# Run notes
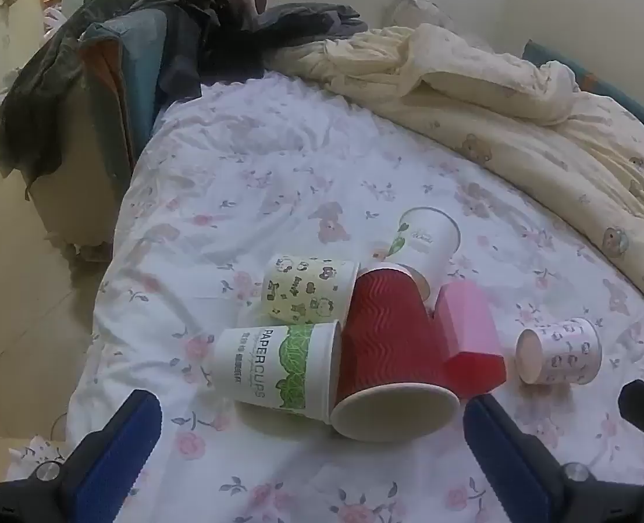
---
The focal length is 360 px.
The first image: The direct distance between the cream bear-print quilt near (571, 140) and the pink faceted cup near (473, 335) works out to 66.1 cm.
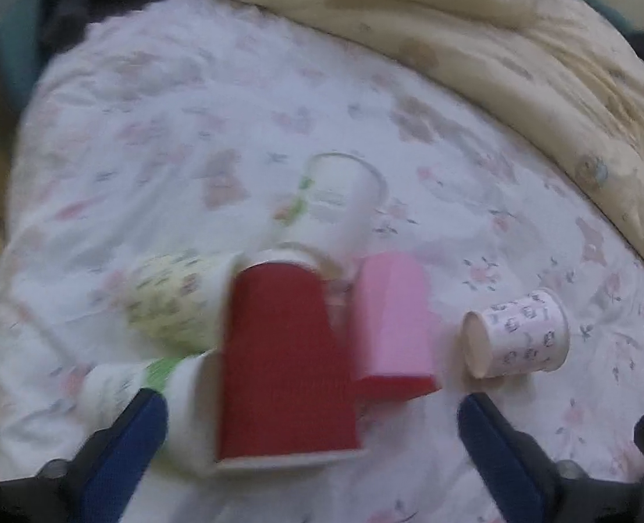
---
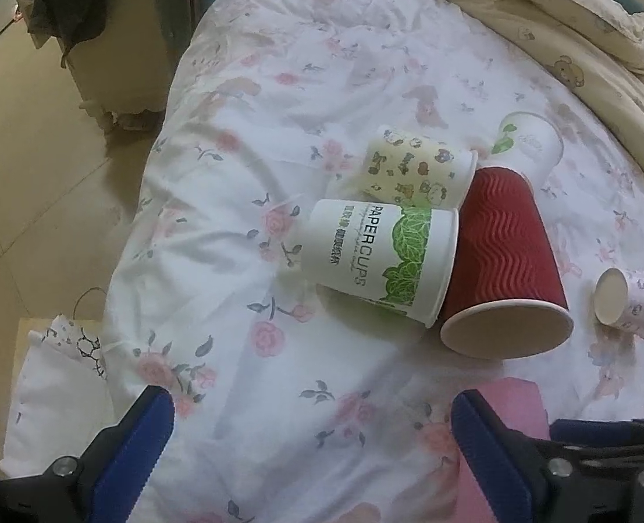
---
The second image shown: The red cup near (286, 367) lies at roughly 17.6 cm from the camera.
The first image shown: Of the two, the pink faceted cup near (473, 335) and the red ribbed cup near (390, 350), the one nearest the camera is the red ribbed cup.
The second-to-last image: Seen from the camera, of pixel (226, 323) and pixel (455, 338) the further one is pixel (455, 338).
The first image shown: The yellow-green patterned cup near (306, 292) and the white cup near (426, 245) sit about 12.8 cm from each other.
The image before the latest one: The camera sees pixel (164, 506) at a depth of 17.0 cm.
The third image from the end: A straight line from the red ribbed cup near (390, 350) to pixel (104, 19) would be 86.5 cm long.
